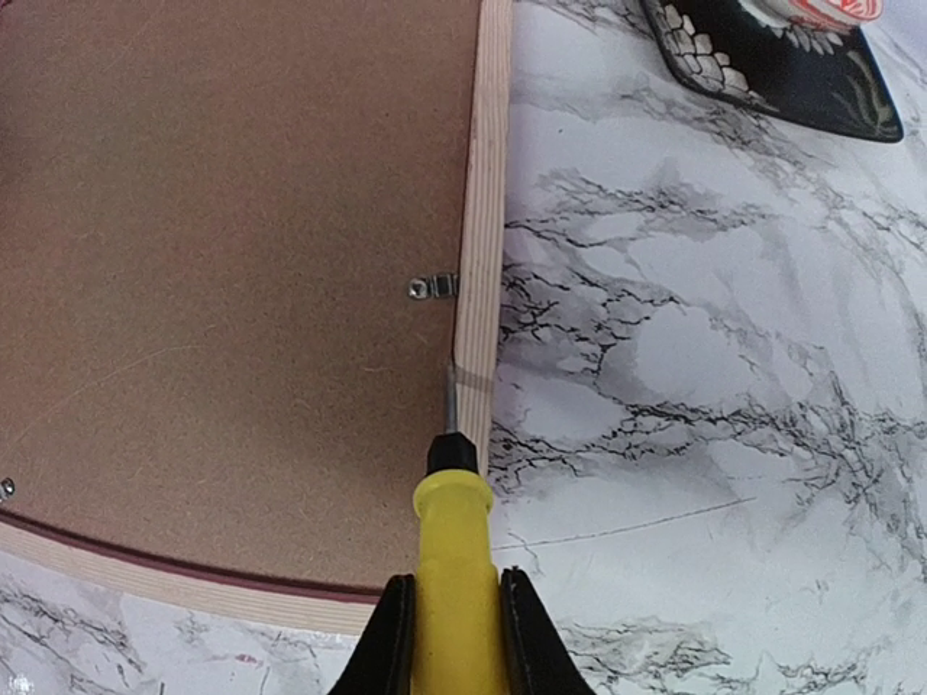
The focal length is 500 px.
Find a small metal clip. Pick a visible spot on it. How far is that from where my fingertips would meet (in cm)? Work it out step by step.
Where the fingertips would meet: pixel (457, 596), depth ≈ 9.4 cm
Small metal clip: pixel (442, 285), depth ≈ 18.1 cm
Forward = object depth - fingertip depth = 18.1 - 9.4 = 8.7 cm
Right of the fingertips ≈ -0.4 cm
Down from the fingertips ≈ -7.3 cm
Straight-line distance = sqrt(forward^2 + right^2 + down^2) = sqrt(8.7^2 + (-0.4)^2 + (-7.3)^2) = 11.4 cm
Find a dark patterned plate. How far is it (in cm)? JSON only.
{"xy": [803, 76], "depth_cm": 21.7}
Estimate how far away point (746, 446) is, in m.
0.199
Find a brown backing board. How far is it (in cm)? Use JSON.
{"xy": [233, 174], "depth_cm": 17.8}
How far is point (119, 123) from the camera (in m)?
0.176
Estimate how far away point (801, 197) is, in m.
0.217
